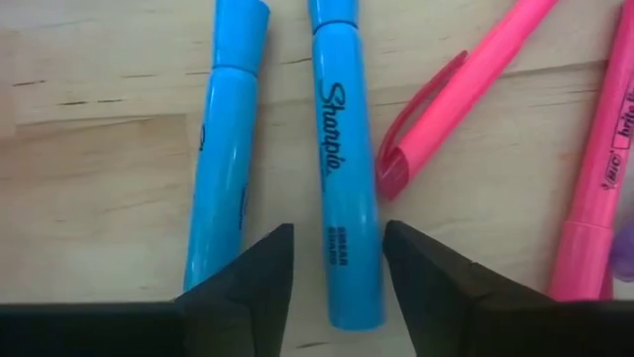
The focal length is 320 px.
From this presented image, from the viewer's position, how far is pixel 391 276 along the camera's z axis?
10.2 centimetres

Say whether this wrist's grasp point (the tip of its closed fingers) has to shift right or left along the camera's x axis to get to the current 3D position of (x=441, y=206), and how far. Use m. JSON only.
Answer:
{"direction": "right", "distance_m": 0.032}

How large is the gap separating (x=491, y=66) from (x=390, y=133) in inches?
1.45

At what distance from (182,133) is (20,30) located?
8.0 centimetres

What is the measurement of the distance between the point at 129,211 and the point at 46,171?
3.9 cm

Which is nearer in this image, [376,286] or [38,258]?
[376,286]

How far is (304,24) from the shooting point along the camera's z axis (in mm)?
112

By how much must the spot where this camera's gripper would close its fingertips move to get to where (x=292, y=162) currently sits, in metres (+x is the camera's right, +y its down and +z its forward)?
(-0.018, -0.025, 0.003)

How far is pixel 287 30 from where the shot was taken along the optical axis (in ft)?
0.370

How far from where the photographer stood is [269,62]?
113 mm

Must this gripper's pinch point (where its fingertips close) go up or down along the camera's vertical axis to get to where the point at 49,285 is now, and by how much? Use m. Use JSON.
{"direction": "down", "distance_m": 0.023}

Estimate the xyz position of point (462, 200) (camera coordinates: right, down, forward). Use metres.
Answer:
(0.049, 0.007, 0.107)

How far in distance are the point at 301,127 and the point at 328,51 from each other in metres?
0.027

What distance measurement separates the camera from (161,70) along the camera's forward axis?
0.120 m

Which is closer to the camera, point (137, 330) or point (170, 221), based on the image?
point (137, 330)

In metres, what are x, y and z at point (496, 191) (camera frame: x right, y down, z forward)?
(0.060, 0.004, 0.105)

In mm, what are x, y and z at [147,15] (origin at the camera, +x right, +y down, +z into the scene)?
(-63, -62, 120)

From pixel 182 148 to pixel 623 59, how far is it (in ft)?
0.476

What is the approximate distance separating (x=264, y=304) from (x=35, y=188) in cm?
12.0

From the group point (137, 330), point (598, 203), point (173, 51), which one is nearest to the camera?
point (137, 330)

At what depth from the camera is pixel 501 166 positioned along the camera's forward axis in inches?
4.13

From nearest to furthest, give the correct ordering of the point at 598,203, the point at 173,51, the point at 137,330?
the point at 137,330
the point at 598,203
the point at 173,51

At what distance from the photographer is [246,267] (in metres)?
0.070

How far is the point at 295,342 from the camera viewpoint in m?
0.113

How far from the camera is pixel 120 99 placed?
122mm

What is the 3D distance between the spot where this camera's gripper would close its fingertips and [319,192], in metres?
0.017
